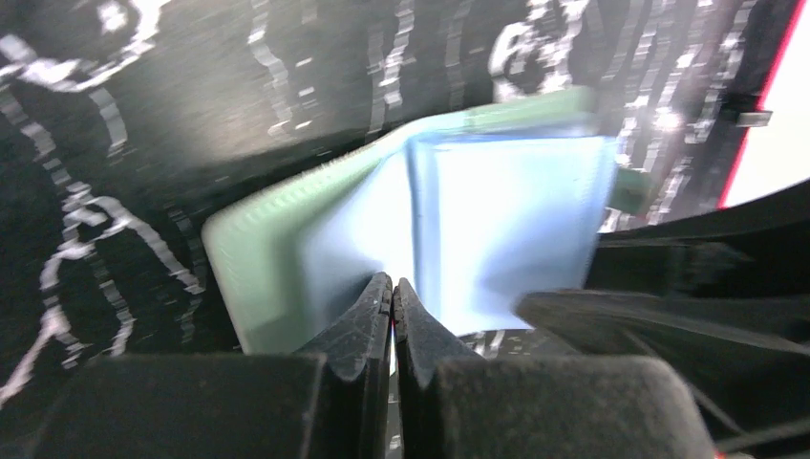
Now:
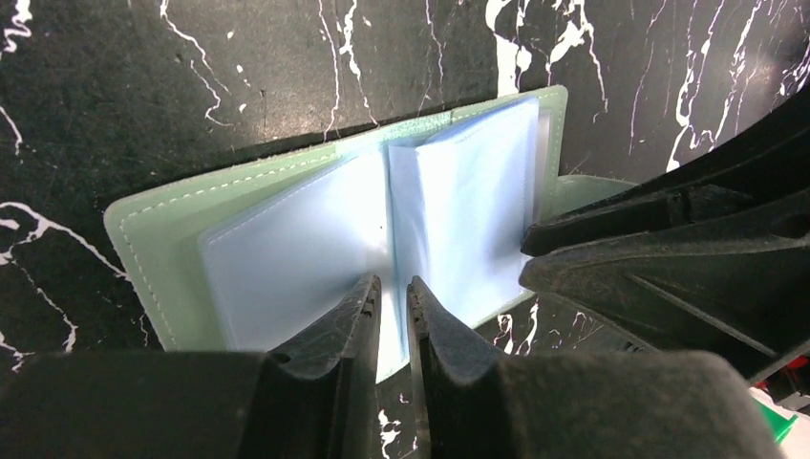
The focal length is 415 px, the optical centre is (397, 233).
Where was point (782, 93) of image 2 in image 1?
[688, 140]
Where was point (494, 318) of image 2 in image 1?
hidden
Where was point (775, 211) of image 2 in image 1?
moved
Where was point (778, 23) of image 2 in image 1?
[687, 86]
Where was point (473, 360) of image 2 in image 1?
on the gripper
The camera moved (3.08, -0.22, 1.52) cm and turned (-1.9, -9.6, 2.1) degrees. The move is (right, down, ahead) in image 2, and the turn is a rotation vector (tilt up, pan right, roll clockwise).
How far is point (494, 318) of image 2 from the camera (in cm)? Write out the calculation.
Match in image 1: hidden, so can't triangulate
Estimated depth ≈ 20.8 cm
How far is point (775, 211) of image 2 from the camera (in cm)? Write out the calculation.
Match in image 1: it moved, so can't triangulate
Estimated depth ≈ 11.4 cm
